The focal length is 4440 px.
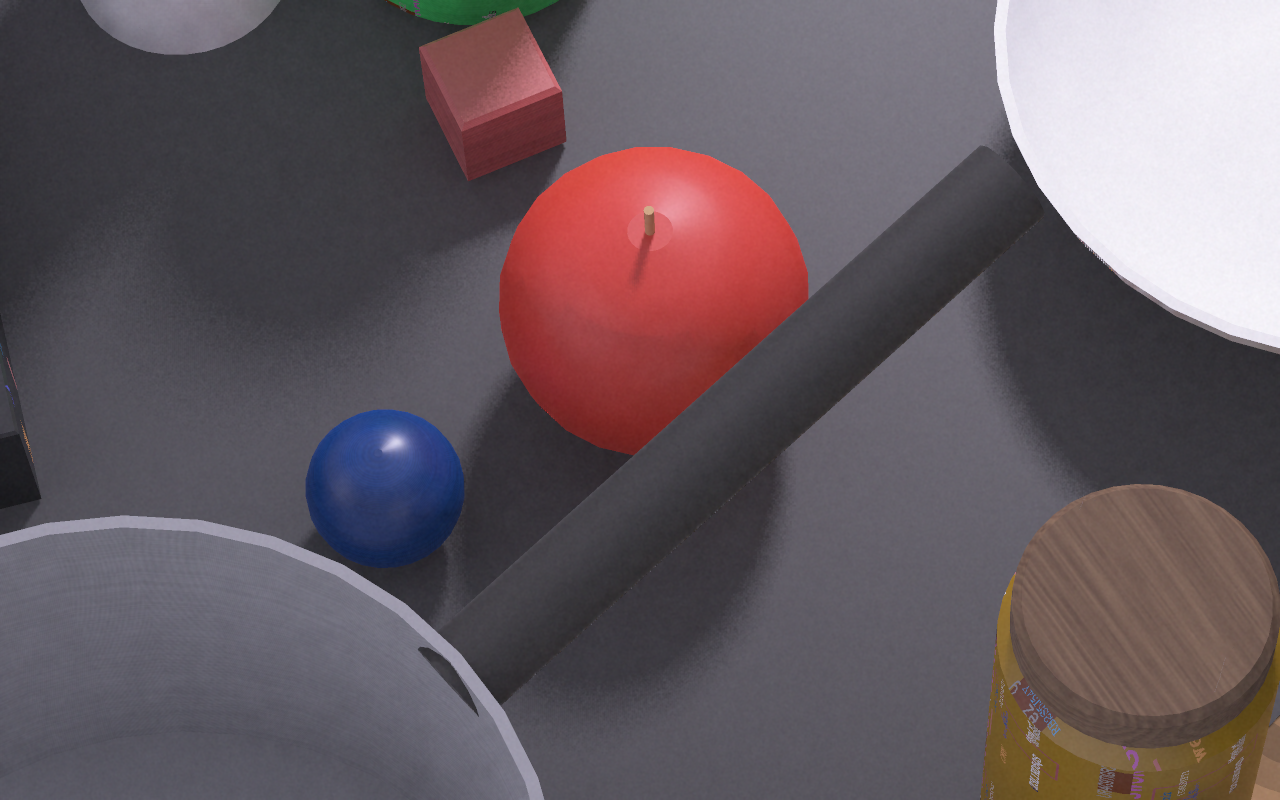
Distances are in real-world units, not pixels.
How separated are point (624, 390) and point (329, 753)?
0.12 m

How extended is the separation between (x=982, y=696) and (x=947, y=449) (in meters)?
0.07

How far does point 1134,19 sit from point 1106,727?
28.9cm

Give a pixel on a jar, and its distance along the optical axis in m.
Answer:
[1134,654], 0.949 m

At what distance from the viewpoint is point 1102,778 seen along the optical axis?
96.5cm

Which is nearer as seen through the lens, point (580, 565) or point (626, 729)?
point (580, 565)

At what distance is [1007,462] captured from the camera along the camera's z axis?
1.13 m

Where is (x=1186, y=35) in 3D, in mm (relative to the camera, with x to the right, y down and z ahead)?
(146, -97, 1182)

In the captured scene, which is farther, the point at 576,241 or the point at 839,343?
the point at 576,241

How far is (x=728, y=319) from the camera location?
1082 mm

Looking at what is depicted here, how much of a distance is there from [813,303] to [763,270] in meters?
0.09

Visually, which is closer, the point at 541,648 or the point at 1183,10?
the point at 541,648

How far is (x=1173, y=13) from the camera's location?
1.18 m

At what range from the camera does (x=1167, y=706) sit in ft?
3.10

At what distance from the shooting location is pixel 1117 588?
95.6cm

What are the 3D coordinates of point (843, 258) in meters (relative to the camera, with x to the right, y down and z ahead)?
(0.053, -0.037, 1.160)

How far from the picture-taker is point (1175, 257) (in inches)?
45.00

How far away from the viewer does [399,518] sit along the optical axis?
3.586ft
